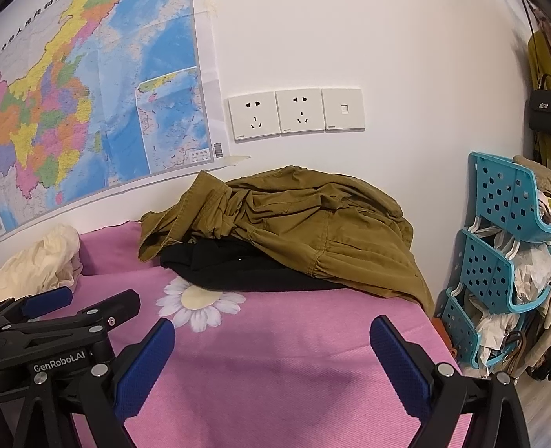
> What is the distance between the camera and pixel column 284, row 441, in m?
0.136 metres
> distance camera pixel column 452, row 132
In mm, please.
483 millimetres
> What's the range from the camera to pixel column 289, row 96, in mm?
416 millimetres
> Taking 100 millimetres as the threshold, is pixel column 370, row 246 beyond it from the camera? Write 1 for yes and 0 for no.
1
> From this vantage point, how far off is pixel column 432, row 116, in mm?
463 millimetres
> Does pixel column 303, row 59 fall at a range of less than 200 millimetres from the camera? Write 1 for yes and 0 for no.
0
